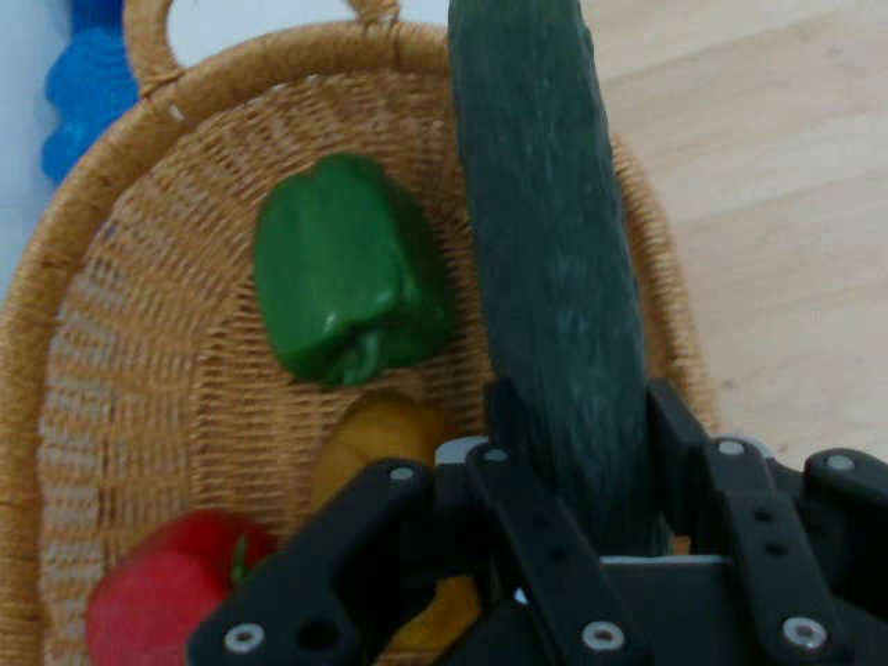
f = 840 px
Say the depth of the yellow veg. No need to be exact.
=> 31 cm.
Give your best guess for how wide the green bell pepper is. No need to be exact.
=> roughly 7 cm
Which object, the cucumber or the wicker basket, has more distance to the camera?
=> The wicker basket sits farther back.
